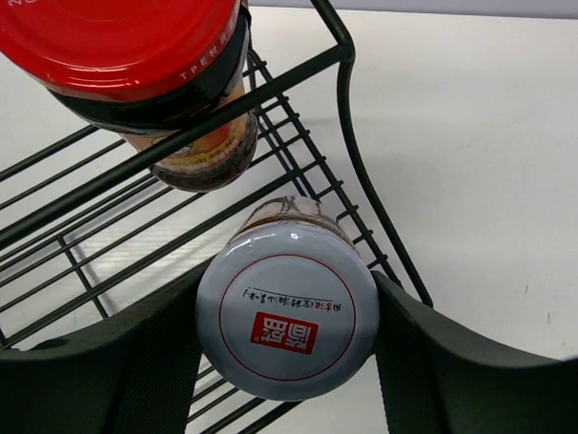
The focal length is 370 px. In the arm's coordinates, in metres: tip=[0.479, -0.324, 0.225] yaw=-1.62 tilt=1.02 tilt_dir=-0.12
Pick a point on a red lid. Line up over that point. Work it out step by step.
Red lid: at (119, 39)
Going straight down, the gripper lands at: (289, 275)
Offset right in the picture ≈ -0.046 m
Offset up in the picture ≈ 0.054 m
Picture right, in the arm's axes = (cos(yaw), sin(yaw)) = (cos(-1.62), sin(-1.62)) = (-0.049, -0.999)
Picture up, in the arm's axes = (-sin(yaw), cos(yaw)) = (0.999, -0.049)
Move = offset right × picture right + offset up × picture up = -0.046 × (-0.049, -0.999) + 0.054 × (0.999, -0.049) = (0.056, 0.043) m
Target = tip + move = (0.479, -0.324) + (0.056, 0.043) = (0.535, -0.281) m
Distance to move = √(0.056² + 0.043²) = 0.071 m
Lined up before moving (within 0.02 m)? 0.071 ≥ 0.02, so no
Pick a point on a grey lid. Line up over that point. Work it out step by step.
Grey lid: at (287, 305)
Going straight down, the gripper lands at: (289, 275)
Offset right in the picture ≈ -0.003 m
Offset up in the picture ≈ -0.009 m
Picture right, in the arm's axes = (cos(yaw), sin(yaw)) = (cos(-1.62), sin(-1.62)) = (-0.049, -0.999)
Picture up, in the arm's axes = (-sin(yaw), cos(yaw)) = (0.999, -0.049)
Move = offset right × picture right + offset up × picture up = -0.003 × (-0.049, -0.999) + (-0.009) × (0.999, -0.049) = (-0.009, 0.003) m
Target = tip + move = (0.479, -0.324) + (-0.009, 0.003) = (0.470, -0.321) m
Distance to move = √((-0.009)² + 0.003²) = 0.009 m
Lined up before moving (within 0.02 m)? 0.009 < 0.02, so yes
